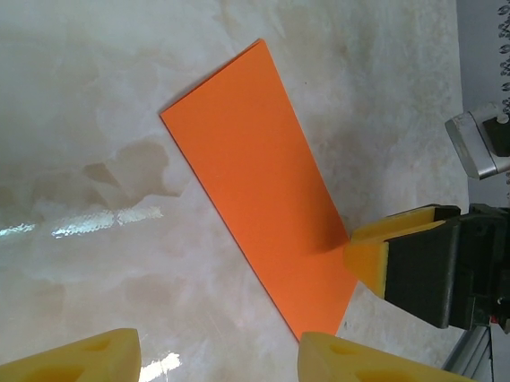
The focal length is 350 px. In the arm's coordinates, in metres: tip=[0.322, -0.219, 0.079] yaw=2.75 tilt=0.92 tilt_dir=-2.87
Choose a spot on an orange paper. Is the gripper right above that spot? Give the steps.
Orange paper: at (236, 129)
Spot straight below the gripper: (104, 311)
Gap right in the image ≈ 0.072 m
Gap up in the image ≈ 0.087 m
Image right, in the arm's axes = (cos(yaw), sin(yaw)) = (cos(2.75), sin(2.75)) = (-0.924, 0.382)
Image up, in the arm's axes = (-sin(yaw), cos(yaw)) = (-0.382, -0.924)
Move = gap right × image right + gap up × image up = 0.072 × (-0.924, 0.382) + 0.087 × (-0.382, -0.924) = (-0.100, -0.053) m
New position = tip + move = (0.322, -0.219) + (-0.100, -0.053) = (0.222, -0.272) m
Distance to move = √((-0.100)² + (-0.053)²) = 0.113 m
Lined up (within 0.02 m)? 0.113 ≥ 0.02, so no
